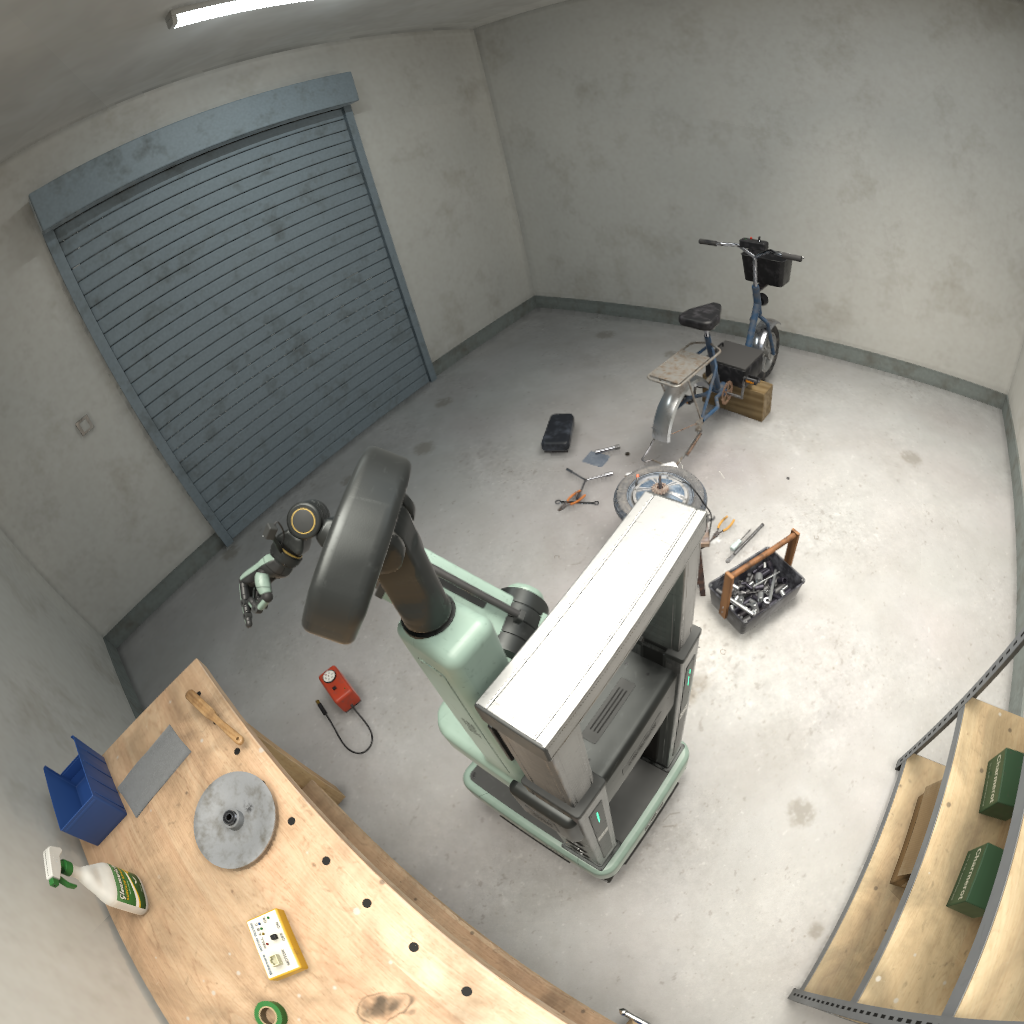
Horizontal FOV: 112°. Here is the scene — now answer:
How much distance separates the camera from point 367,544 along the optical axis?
44.1 cm

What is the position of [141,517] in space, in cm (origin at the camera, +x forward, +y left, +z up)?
(252.6, 217.1, -3.2)

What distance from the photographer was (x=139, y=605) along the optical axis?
2622mm

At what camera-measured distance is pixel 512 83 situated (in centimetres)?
316.8

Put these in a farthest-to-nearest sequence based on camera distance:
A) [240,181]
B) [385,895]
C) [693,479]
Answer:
[240,181]
[693,479]
[385,895]

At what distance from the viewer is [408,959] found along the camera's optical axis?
633mm

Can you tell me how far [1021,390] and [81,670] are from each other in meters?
5.357

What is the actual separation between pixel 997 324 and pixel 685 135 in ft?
8.000

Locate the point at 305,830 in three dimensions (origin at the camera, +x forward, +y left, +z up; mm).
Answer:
(835, 404, -623)

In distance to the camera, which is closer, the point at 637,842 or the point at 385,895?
the point at 385,895

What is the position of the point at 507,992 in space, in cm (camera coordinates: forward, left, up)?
(57.3, 0.7, -75.4)

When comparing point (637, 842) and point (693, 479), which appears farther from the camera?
point (693, 479)

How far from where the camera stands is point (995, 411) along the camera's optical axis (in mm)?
2422

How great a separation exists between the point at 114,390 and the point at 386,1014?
2.935m

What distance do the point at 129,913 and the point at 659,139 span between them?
179.20 inches

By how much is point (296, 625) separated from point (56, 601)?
146.3cm

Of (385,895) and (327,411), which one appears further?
(327,411)

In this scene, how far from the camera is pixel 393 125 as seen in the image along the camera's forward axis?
287.8 centimetres

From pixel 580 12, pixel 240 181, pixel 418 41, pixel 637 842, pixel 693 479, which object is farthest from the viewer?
pixel 418 41

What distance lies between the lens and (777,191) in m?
2.669

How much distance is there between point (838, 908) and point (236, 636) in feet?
9.463

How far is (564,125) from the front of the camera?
10.602ft

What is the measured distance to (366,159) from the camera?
280.7 centimetres
